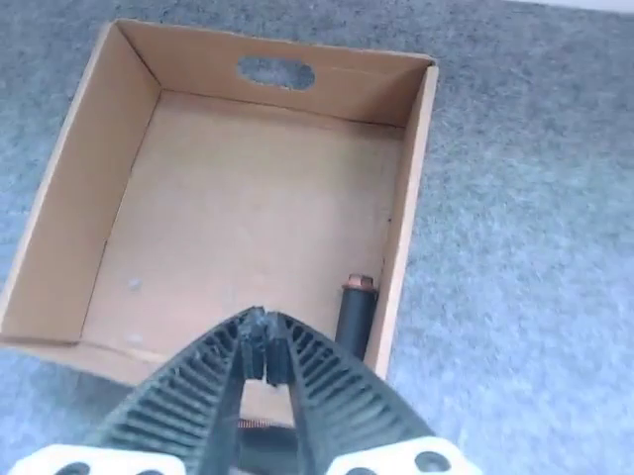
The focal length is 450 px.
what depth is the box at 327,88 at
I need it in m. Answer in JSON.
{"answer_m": 0.266}
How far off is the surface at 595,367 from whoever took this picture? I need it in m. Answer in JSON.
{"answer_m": 0.246}
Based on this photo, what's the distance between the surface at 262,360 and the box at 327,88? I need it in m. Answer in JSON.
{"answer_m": 0.195}
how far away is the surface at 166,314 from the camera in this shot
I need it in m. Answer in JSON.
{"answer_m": 0.281}
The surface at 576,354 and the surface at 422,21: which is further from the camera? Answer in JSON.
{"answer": "surface at 422,21"}
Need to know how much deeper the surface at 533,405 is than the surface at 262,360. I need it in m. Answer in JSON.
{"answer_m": 0.134}
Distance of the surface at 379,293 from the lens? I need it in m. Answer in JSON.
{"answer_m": 0.249}
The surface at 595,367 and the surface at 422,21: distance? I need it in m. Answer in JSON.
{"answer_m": 0.240}
